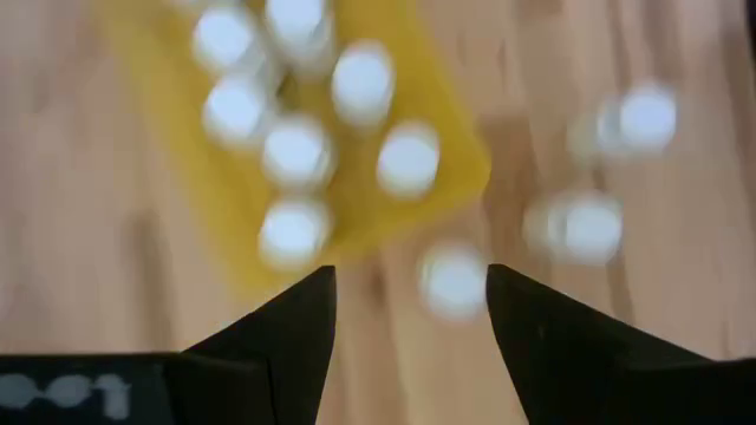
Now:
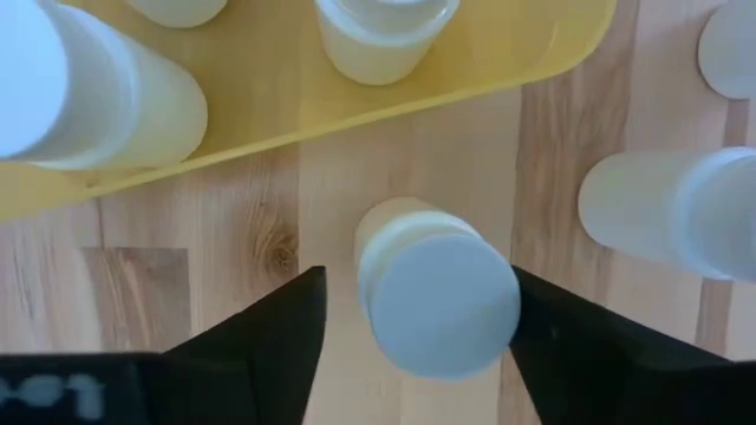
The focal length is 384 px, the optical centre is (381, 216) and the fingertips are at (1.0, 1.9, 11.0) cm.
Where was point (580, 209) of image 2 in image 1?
[523, 237]
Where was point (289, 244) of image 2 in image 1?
[380, 284]
